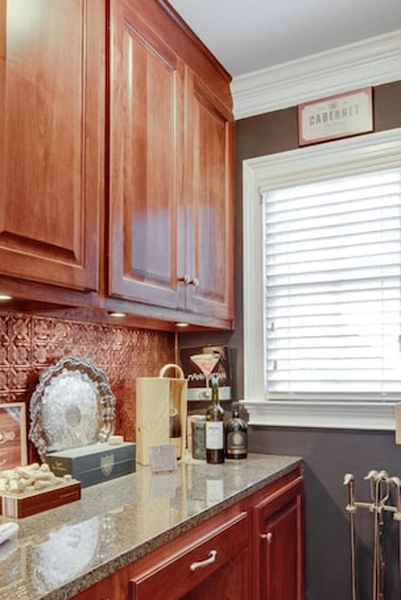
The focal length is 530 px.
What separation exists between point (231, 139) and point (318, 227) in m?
0.62

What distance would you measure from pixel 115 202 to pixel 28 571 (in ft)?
3.54

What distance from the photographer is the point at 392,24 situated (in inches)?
85.8

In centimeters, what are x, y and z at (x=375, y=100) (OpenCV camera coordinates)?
(75, -84, 231)

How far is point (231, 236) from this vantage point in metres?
2.54

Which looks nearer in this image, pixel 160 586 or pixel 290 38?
pixel 160 586

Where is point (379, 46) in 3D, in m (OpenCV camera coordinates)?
(0.75, -1.05, 2.27)

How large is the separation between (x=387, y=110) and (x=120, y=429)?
1.75 metres

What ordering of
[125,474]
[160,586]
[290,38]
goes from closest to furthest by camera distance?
[160,586], [125,474], [290,38]

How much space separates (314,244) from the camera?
2407 millimetres

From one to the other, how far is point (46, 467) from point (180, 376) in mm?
914

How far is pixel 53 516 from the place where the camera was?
142 centimetres

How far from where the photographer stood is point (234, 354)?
99.7 inches

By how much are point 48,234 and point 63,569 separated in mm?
829

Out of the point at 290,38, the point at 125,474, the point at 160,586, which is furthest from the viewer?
the point at 290,38

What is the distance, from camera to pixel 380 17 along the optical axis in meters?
2.14

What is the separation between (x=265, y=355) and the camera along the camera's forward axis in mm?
2470

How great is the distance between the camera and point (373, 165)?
2.28m

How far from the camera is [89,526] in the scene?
4.39 feet

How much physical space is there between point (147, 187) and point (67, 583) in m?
1.29

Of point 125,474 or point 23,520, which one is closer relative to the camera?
point 23,520

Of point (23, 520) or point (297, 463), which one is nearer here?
point (23, 520)

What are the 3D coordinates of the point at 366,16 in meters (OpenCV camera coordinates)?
(0.65, -1.10, 2.13)
